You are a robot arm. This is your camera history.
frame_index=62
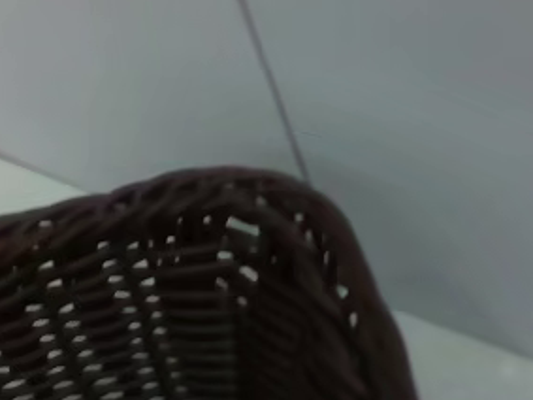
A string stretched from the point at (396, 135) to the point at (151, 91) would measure 97 millimeters.
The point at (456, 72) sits 277 millimeters from the camera.
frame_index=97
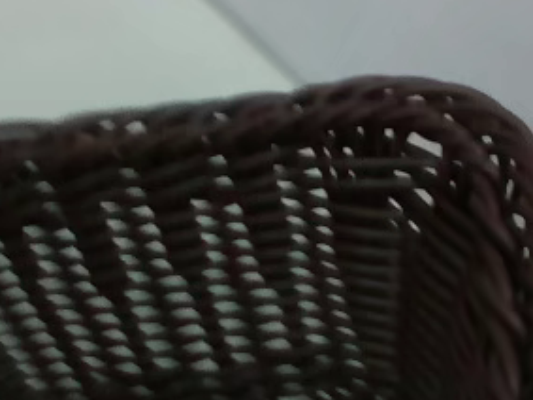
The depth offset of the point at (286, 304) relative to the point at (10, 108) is -161 millimeters.
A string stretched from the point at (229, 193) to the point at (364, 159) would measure 44 millimeters.
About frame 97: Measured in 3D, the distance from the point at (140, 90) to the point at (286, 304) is 202 millimeters.
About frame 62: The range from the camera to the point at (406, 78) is 289 millimeters.
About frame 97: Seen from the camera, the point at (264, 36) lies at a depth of 576 millimeters.
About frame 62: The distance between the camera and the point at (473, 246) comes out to 327 millimeters.
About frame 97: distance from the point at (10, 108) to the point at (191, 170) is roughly 217 millimeters
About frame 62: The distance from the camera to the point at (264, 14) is 305 millimeters.
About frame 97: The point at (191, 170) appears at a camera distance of 347 millimeters.
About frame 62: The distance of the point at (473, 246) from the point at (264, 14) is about 89 millimeters.
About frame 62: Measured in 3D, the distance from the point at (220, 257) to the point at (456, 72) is 84 millimeters.
